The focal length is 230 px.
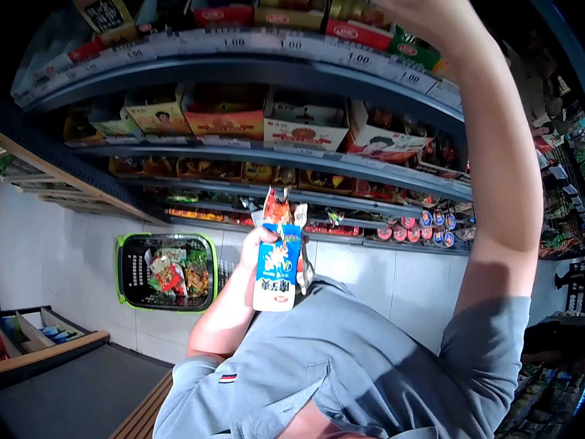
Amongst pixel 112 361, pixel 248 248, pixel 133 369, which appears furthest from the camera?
pixel 133 369

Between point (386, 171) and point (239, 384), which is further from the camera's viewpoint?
point (386, 171)

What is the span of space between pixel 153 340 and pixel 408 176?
1.629 metres

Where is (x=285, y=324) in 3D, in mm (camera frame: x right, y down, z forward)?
(-11, 177, 349)

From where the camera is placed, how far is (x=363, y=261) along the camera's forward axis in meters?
1.424

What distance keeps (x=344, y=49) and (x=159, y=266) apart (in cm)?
124.3

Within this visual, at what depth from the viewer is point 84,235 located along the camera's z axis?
1.053 m

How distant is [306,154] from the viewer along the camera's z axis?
44.9cm

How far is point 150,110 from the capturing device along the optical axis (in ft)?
1.080

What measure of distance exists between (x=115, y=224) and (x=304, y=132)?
1407 millimetres

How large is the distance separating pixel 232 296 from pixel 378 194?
0.518 meters

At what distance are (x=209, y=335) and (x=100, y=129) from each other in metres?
0.526

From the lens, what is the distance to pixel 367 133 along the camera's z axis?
0.365 meters

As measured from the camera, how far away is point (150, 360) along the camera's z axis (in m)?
1.083

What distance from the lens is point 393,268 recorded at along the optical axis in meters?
1.404

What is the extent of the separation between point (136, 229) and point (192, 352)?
4.157ft

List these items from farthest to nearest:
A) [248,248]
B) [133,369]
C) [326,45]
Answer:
[133,369], [248,248], [326,45]

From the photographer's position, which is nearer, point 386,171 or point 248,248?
point 248,248

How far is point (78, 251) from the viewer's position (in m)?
1.053

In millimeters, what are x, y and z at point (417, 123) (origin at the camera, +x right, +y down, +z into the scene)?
(238, -181, 352)

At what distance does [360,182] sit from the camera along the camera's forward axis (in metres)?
0.671

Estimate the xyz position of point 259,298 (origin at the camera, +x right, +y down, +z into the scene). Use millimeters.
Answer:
(-56, 135, 365)

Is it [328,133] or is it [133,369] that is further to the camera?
[133,369]
